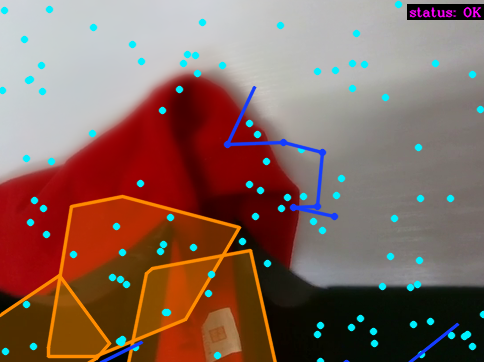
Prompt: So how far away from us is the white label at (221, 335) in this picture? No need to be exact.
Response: That's 15 cm.

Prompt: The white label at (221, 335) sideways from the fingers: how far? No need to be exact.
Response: About 1 cm right, I think.

